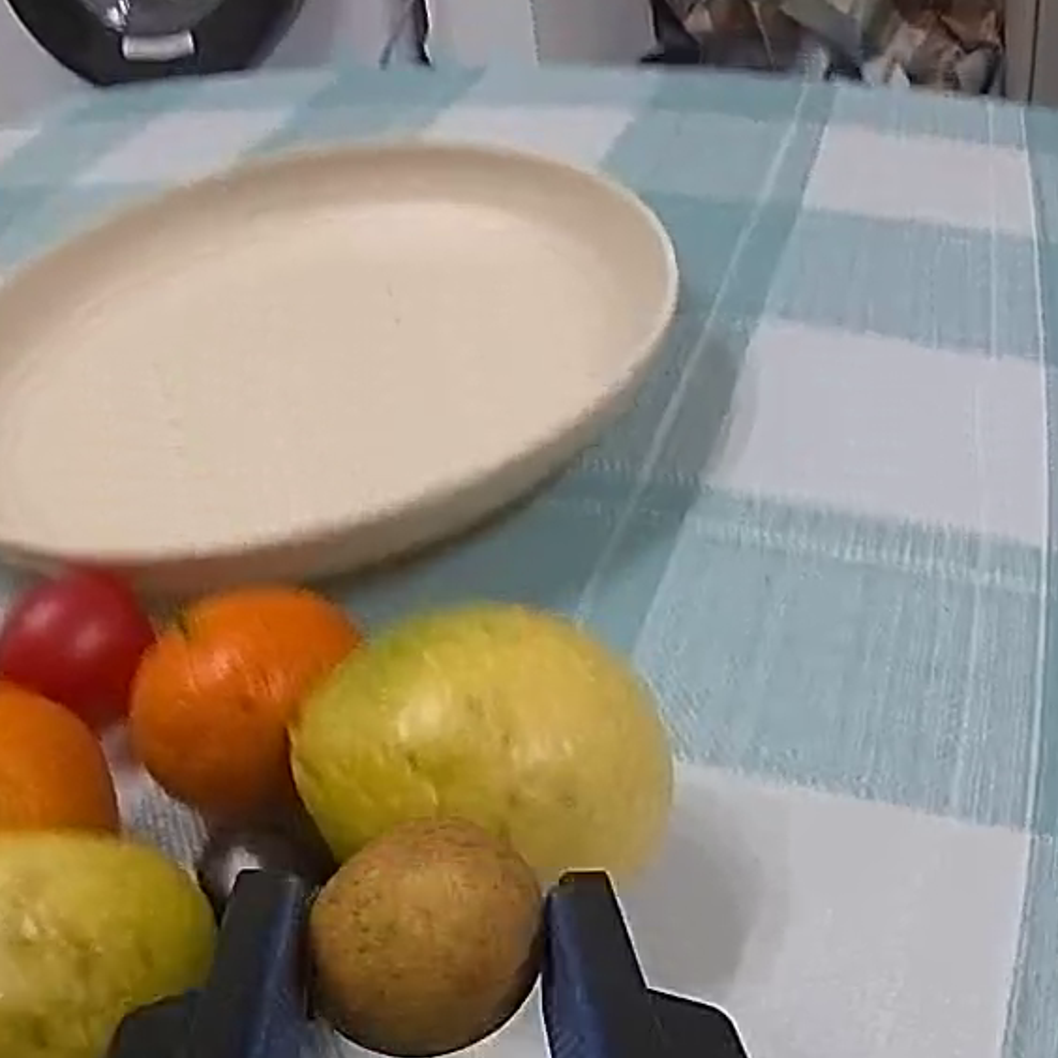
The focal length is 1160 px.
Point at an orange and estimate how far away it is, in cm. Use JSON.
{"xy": [224, 685], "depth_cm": 17.3}
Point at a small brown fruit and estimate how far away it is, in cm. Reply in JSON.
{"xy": [432, 914], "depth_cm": 10.9}
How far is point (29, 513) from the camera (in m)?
0.267
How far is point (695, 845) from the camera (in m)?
0.179
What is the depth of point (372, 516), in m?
0.206
